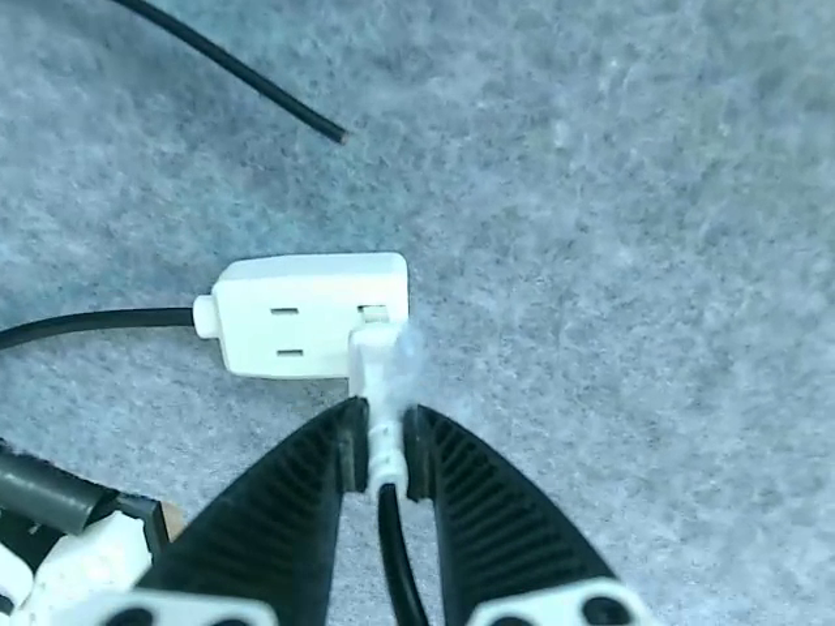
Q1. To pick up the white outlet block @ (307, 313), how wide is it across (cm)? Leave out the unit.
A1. 3.2

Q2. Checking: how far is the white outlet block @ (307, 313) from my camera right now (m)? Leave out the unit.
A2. 0.147

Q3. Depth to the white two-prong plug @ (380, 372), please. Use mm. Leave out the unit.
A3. 132

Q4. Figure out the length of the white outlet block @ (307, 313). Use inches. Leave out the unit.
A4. 2.2

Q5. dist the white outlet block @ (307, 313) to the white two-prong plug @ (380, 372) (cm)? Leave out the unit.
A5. 2.8

